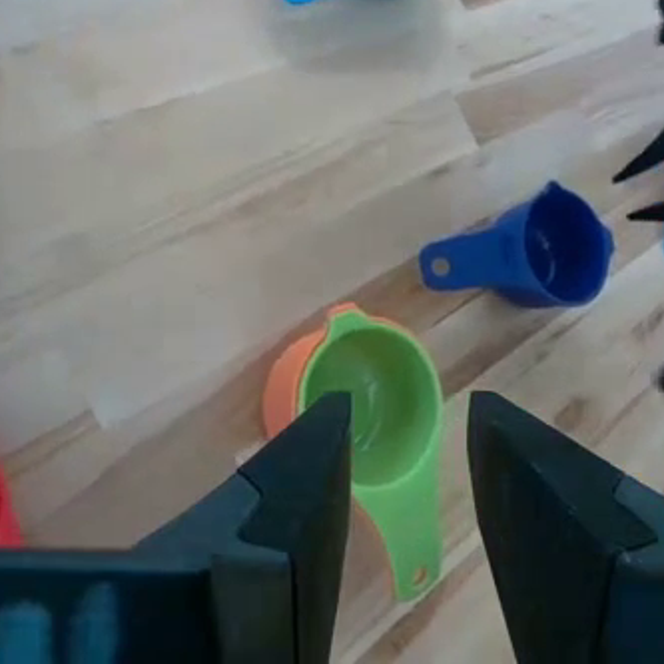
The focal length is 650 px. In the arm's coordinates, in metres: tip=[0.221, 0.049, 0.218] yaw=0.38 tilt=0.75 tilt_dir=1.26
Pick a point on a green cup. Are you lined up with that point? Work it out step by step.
Green cup: at (377, 419)
Spot straight below the gripper: (131, 436)
Error right in the image ≈ 0.126 m
Error up in the image ≈ 0.009 m
Image right, in the arm's axes = (cos(yaw), sin(yaw)) = (cos(0.38), sin(0.38)) = (0.929, 0.371)
Image up, in the arm's axes = (-sin(yaw), cos(yaw)) = (-0.371, 0.929)
Move = error right * image right + error up * image up = 0.126 * (0.929, 0.371) + 0.009 * (-0.371, 0.929) = (0.114, 0.055) m
Target = tip + move = (0.221, 0.049) + (0.114, 0.055) = (0.335, 0.104) m
Distance to move = sqrt(0.114^2 + 0.055^2) = 0.127 m
Lined up (within 0.02 m)? 0.127 >= 0.02, so no
